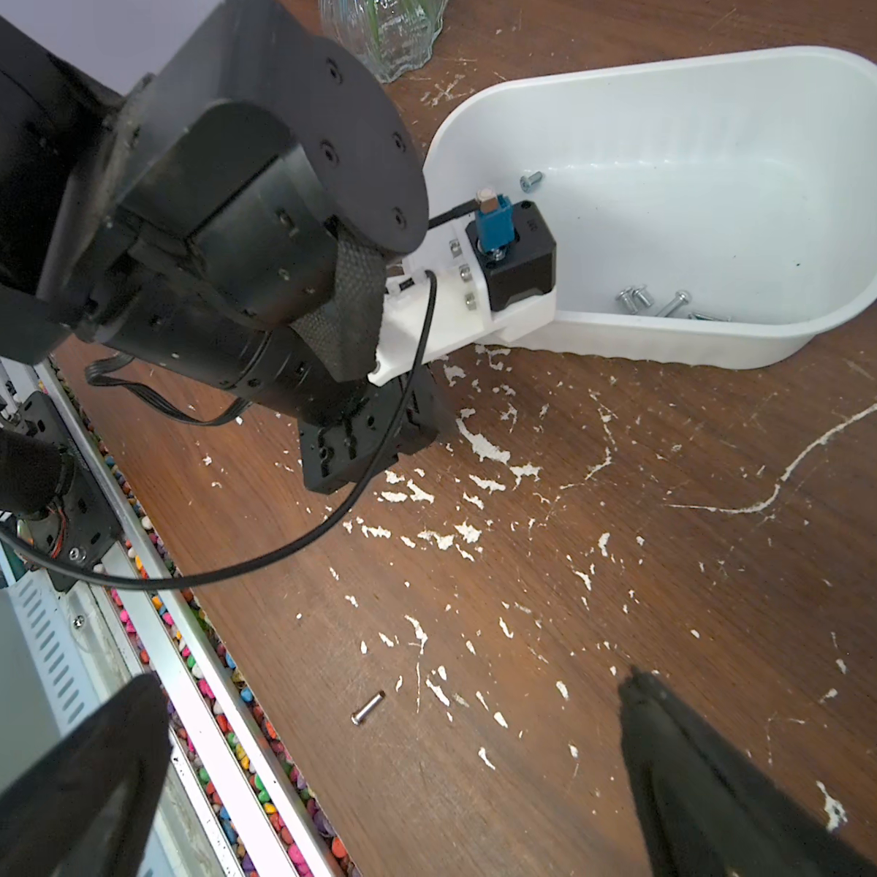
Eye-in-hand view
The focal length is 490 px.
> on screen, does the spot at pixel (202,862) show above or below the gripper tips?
below
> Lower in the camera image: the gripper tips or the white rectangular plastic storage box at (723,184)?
the gripper tips
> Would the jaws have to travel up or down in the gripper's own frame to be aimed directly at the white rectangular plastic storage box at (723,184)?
up
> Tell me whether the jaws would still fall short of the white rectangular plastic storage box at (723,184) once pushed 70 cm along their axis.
no
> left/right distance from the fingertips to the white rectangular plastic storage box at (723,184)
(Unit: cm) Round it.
right: 21 cm
